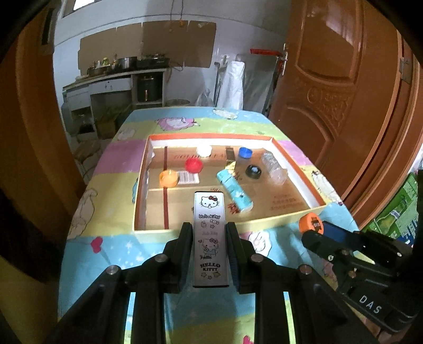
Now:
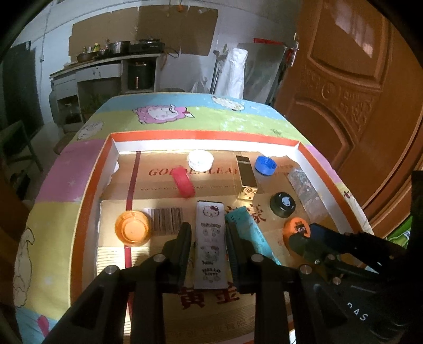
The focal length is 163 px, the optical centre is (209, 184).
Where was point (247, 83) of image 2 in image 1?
[246, 92]
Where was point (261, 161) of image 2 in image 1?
[242, 150]
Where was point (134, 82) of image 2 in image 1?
[144, 95]
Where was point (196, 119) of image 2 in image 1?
[200, 127]
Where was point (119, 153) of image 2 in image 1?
[153, 147]
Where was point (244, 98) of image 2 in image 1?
[243, 106]
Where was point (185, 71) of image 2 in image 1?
[190, 83]
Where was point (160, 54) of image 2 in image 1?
[166, 69]
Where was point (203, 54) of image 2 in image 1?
[205, 66]
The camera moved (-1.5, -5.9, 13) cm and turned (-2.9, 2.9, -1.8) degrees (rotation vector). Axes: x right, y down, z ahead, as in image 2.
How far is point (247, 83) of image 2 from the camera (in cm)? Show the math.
Same point in image 1: (246, 92)
Lens distortion: too large to triangulate
Depth: about 134.0 cm
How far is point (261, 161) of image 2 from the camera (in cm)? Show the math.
Same point in image 1: (242, 150)
Lens distortion: small
Corrected for the turn = (242, 150) rotated by (2.9, -2.9, 1.8) degrees = (235, 143)
Parallax in x = 235 - 261 = -26 px
Pixels from centre = 235 - 209 = 26 px
Depth = (focal length * move right - pixels from centre * move ahead) / parallax = (163 * (-1.5) - 26 * 13) / (-26) = (-244.5 - 338) / (-26) = -582.5 / (-26) = 22.4 cm
